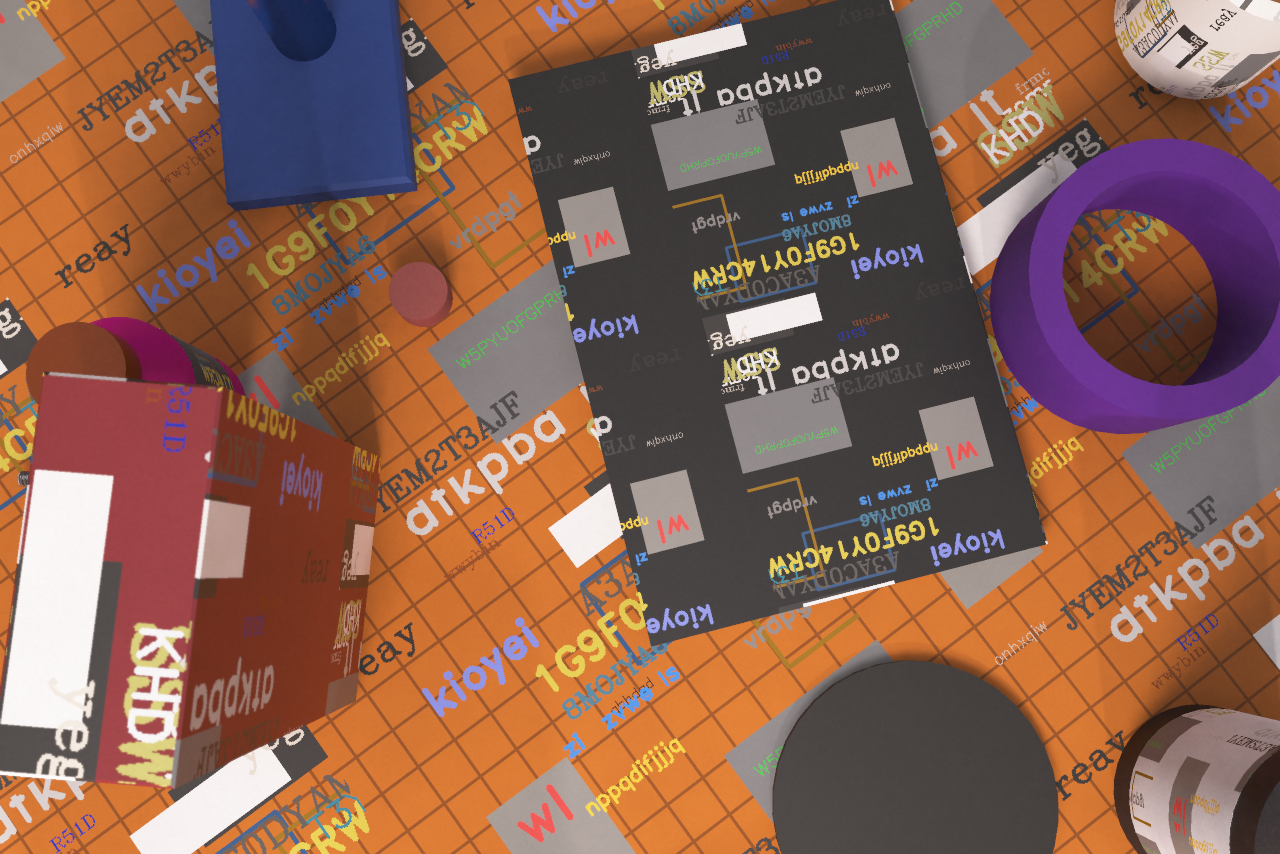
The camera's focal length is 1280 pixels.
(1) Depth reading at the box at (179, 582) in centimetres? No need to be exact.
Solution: about 29 centimetres
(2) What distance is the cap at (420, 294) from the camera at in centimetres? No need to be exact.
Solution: about 47 centimetres
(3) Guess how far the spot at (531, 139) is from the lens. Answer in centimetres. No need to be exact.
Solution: about 48 centimetres
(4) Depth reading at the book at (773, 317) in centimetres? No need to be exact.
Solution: about 48 centimetres
